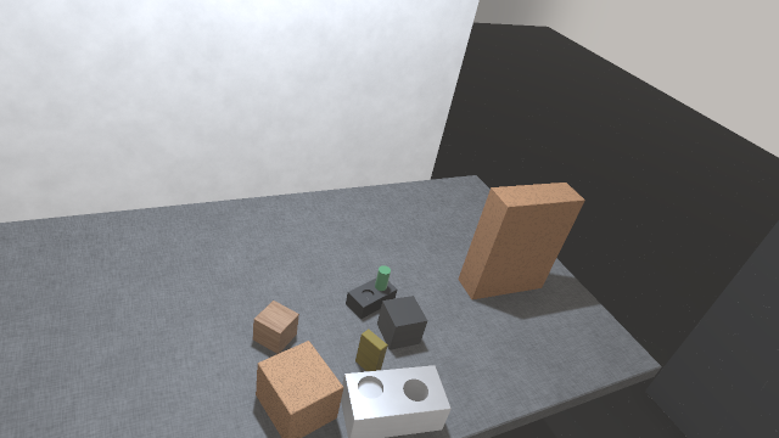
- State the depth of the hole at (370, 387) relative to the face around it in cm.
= 1.0
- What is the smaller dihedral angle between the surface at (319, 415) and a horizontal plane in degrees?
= 90
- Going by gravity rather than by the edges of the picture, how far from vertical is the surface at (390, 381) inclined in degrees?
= 89
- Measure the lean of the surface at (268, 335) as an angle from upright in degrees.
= 1
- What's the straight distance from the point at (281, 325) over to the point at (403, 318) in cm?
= 17.6
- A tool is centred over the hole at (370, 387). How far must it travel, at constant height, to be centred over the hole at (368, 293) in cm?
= 18.8
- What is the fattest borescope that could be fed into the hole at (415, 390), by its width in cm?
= 3.4
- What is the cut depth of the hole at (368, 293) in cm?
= 0.5
